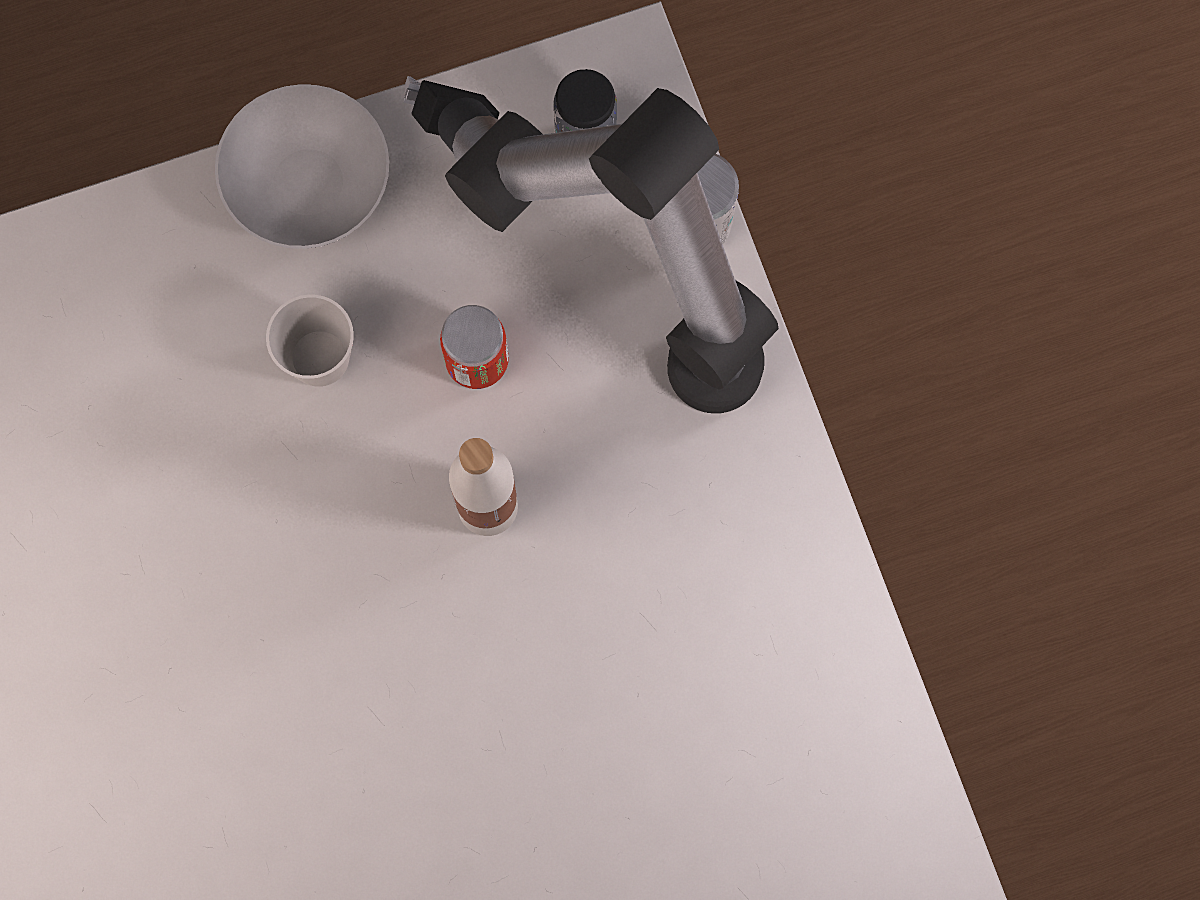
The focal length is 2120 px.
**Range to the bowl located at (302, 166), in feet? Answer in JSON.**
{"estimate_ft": 7}

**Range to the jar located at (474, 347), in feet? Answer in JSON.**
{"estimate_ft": 7}

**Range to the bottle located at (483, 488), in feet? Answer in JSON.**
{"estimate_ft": 6}

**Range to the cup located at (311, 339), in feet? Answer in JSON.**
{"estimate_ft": 7}

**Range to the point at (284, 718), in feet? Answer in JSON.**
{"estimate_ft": 7}

